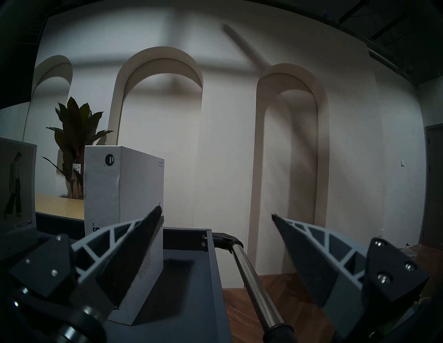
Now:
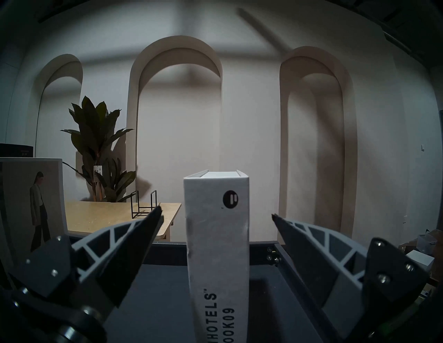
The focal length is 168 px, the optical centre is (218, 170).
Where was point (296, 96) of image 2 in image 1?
[272, 111]
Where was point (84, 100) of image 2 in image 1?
[70, 100]
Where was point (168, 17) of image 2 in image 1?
[157, 28]
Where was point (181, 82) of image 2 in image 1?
[165, 90]
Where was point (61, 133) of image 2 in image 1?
[46, 130]
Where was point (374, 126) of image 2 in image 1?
[348, 141]
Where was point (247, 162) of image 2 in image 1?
[221, 169]
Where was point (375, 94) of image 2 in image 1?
[351, 111]
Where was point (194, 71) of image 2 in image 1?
[177, 81]
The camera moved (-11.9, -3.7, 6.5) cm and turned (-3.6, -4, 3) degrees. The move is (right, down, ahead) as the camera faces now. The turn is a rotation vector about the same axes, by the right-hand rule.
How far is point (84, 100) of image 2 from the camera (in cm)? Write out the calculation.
In image 1: (70, 100)
Lens distortion: too large to triangulate
Depth ≈ 102.7 cm
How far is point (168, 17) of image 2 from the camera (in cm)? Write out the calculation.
In image 1: (157, 28)
Lens distortion: too large to triangulate
Depth ≈ 135.5 cm
